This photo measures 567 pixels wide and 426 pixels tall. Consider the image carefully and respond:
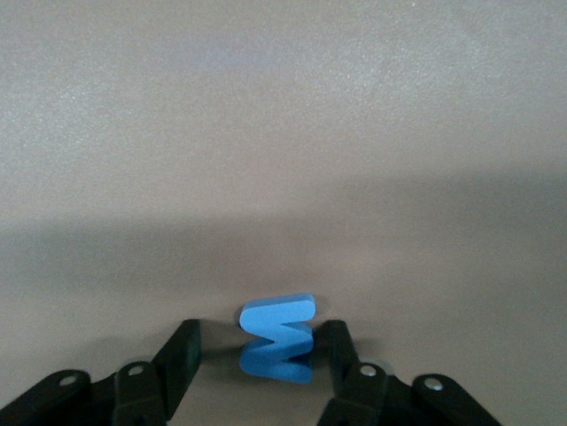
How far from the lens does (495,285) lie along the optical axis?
0.150 m

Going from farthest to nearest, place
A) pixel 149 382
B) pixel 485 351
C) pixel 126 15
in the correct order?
pixel 485 351 > pixel 126 15 > pixel 149 382

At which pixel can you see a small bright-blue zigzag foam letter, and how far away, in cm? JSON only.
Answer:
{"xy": [276, 341], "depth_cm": 14.4}

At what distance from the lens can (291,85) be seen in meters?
0.135

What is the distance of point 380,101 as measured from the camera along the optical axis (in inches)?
5.36

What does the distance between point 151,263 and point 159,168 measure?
4.0 centimetres

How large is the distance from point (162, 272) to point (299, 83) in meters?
0.097

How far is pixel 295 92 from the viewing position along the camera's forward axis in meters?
0.135

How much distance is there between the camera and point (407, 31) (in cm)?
13.2

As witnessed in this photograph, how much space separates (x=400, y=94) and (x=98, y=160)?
12.4cm

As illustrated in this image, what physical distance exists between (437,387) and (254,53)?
5.18 inches

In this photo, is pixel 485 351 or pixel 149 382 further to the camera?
pixel 485 351

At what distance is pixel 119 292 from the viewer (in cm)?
14.8

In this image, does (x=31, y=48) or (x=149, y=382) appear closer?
(x=149, y=382)

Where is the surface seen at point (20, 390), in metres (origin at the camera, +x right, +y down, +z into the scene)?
(-0.120, 0.079, 0.154)

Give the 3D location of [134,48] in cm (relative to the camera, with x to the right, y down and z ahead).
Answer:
(-5.9, -6.5, 13.2)

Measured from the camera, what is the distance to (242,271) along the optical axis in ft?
0.482

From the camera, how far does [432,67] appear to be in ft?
0.440
